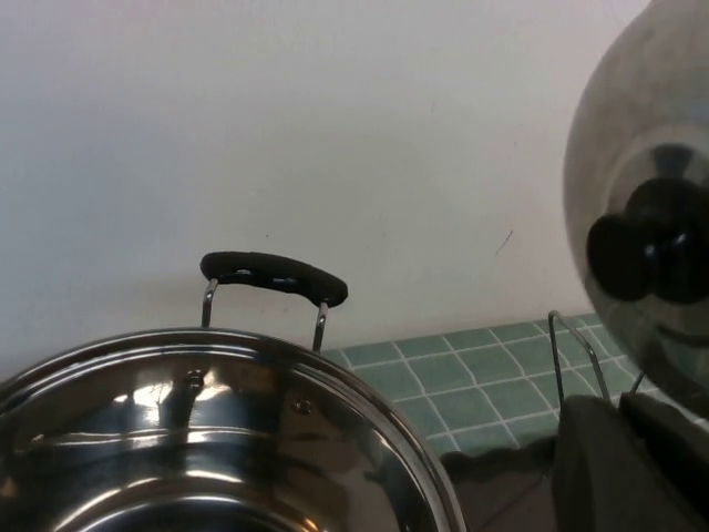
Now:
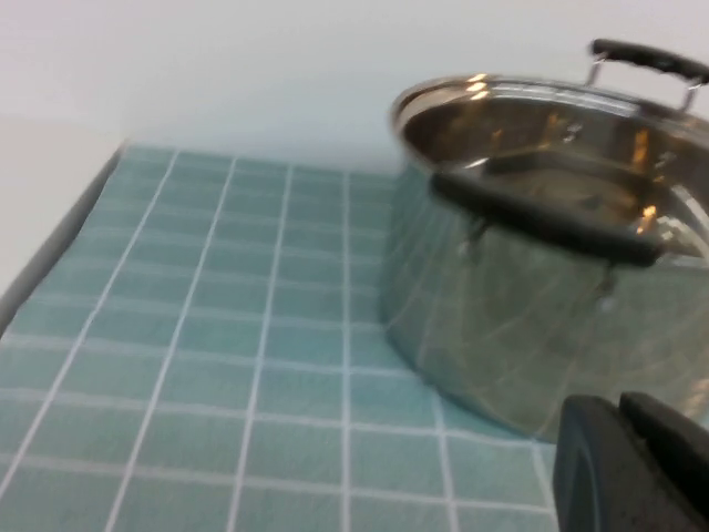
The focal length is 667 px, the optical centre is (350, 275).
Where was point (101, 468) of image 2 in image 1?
out of view
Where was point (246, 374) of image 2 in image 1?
out of view
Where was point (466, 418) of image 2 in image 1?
out of view
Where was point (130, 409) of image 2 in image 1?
out of view
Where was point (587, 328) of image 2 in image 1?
out of view
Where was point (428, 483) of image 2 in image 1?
out of view
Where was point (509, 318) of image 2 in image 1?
out of view
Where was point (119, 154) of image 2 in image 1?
out of view
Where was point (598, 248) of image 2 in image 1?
out of view
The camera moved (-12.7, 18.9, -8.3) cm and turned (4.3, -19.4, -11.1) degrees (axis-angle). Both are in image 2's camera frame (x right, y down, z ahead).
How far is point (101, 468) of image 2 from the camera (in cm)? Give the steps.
Match in image 1: out of view, so can't triangulate
Depth by eye ≈ 31.1 cm
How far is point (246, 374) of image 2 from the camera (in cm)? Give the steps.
Match in image 1: out of view, so can't triangulate
Depth by eye ≈ 37.7 cm
